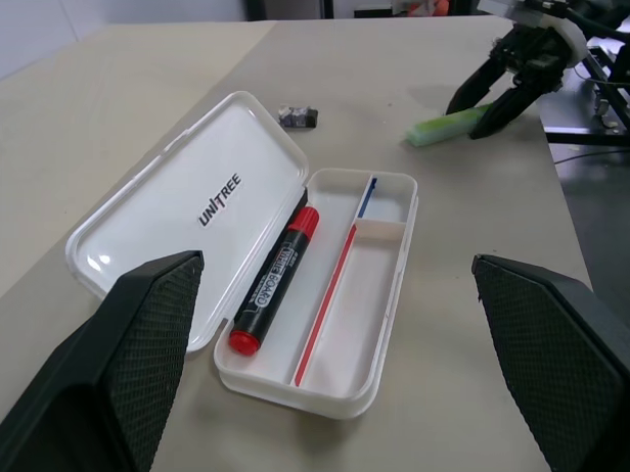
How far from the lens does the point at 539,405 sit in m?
0.073

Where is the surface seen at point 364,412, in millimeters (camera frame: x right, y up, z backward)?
(25, -88, -198)

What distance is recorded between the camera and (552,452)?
0.070 meters

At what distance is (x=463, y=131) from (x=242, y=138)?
209mm

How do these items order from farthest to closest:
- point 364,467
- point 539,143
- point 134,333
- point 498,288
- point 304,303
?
point 539,143 > point 304,303 > point 364,467 > point 498,288 > point 134,333

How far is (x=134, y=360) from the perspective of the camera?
0.064 meters

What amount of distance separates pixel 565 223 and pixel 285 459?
236mm

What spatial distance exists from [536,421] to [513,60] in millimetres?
353

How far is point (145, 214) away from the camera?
0.209m

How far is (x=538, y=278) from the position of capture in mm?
77

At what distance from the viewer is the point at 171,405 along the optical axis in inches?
3.11

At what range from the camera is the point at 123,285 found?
74mm

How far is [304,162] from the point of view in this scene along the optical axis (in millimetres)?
319

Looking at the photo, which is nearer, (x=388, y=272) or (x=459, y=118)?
(x=388, y=272)

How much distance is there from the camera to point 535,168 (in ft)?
1.075

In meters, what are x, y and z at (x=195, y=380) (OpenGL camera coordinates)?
(-0.067, -0.081, -0.223)

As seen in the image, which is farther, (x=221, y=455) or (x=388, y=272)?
(x=388, y=272)

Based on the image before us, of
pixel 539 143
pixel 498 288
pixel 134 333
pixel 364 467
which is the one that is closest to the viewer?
pixel 134 333

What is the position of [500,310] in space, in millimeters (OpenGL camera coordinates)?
(41, -17, -90)

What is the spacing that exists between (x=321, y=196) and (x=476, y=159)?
13.6cm

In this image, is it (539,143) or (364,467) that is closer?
(364,467)

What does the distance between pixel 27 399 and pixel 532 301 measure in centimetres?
8.5
